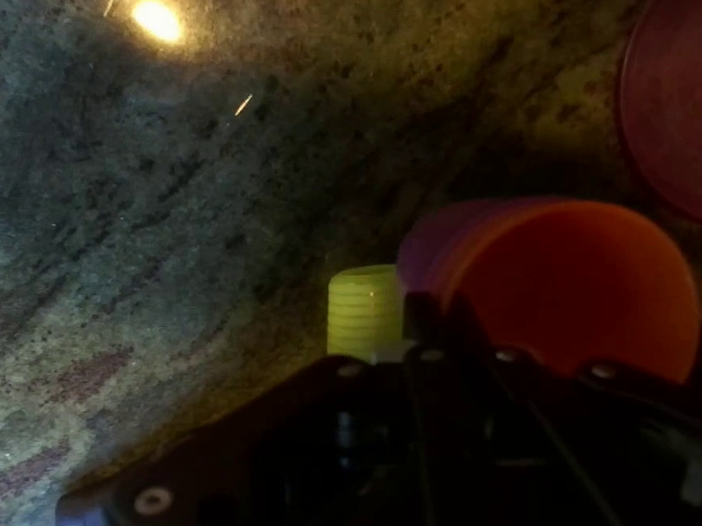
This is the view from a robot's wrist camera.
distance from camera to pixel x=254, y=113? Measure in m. Approx. 0.367 m.
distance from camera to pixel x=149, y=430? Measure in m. Approx. 0.407 m.
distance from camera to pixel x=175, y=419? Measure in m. Approx. 0.408 m.
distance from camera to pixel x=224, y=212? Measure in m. Approx. 0.379 m.
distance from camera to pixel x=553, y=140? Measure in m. Approx. 0.395 m.
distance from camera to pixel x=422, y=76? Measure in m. Approx. 0.375 m.
